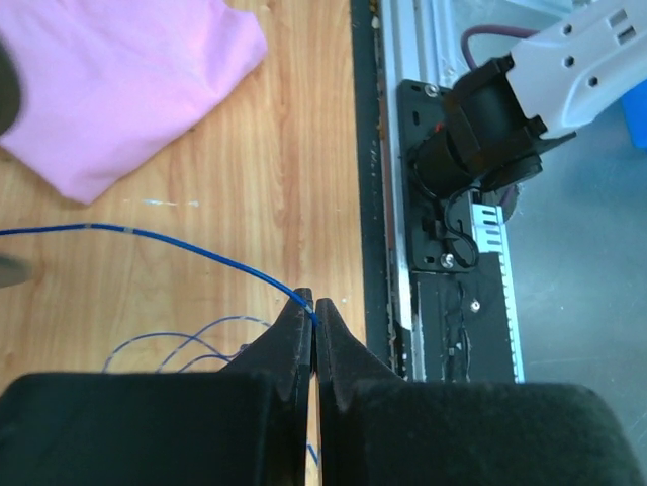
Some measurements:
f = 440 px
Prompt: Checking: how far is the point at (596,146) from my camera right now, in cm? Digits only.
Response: 54.2

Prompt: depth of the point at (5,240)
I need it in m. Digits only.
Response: 0.299

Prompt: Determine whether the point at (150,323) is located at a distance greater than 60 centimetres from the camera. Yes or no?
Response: No

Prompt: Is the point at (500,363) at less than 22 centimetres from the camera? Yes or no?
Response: No

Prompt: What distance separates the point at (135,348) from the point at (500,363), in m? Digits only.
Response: 0.321

